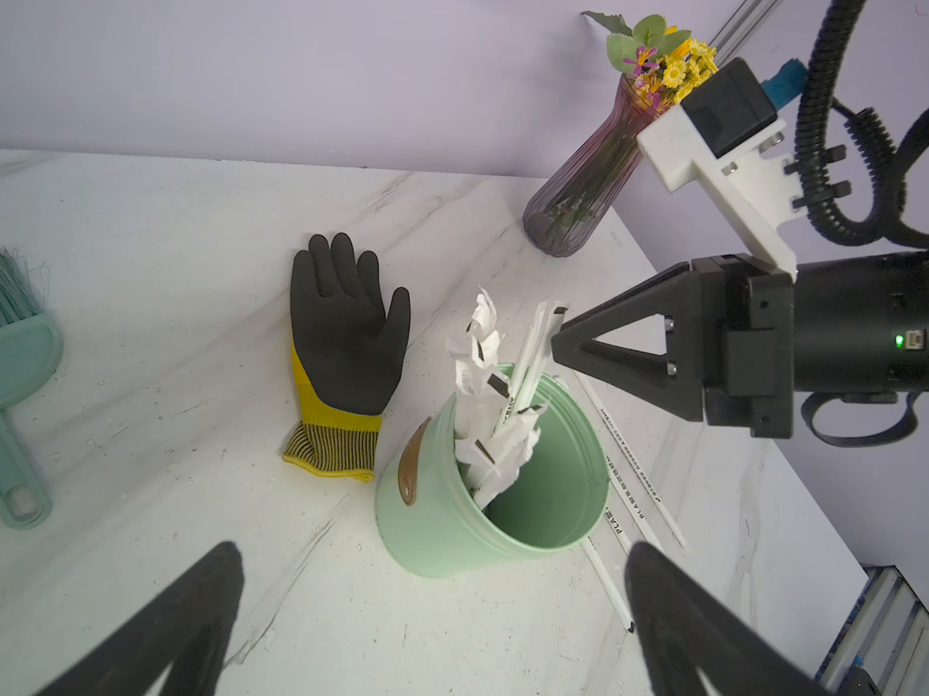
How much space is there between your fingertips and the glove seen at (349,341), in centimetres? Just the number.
29
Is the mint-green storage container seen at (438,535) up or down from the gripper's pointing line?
down
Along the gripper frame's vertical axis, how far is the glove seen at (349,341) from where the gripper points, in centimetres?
down by 8
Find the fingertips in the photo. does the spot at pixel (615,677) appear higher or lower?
Lower
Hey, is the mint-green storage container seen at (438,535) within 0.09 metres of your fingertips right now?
No
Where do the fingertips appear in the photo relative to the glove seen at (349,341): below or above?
Below
